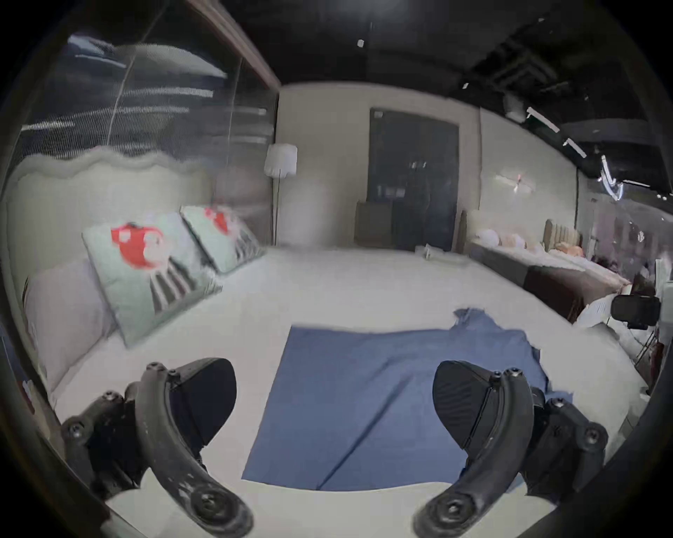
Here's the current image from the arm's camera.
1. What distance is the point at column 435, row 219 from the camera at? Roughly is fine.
2.8 meters
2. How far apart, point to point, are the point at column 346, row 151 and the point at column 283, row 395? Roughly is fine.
2.9 meters
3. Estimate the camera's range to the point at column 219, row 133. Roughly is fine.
1.3 meters
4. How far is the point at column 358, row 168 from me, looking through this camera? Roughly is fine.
2.6 meters
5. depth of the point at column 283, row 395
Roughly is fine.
0.3 meters
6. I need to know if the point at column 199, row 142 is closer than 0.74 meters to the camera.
Nope
